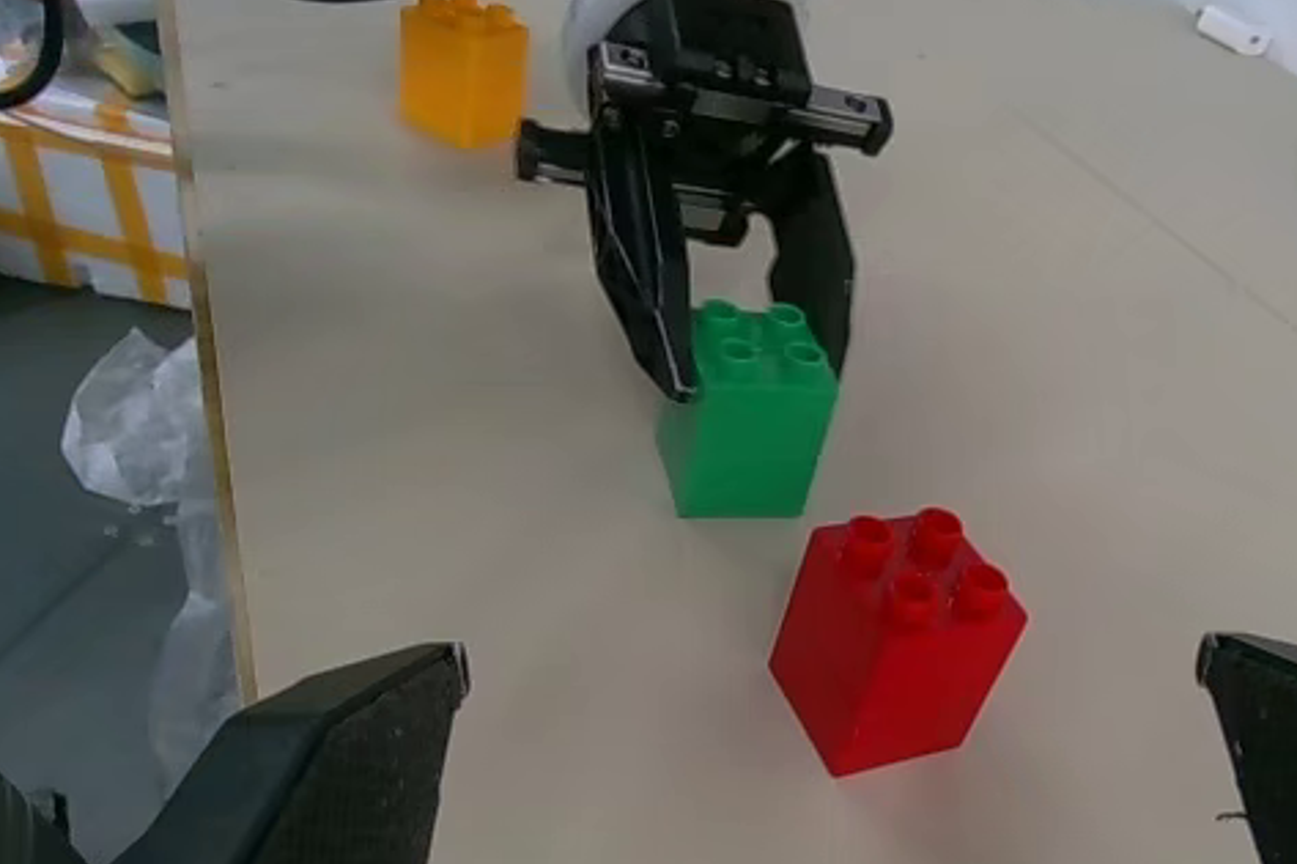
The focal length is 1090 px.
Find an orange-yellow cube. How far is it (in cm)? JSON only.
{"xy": [467, 64], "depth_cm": 35.3}
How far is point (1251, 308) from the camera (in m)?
0.440
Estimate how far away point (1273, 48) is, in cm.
86.6
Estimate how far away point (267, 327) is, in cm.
27.1
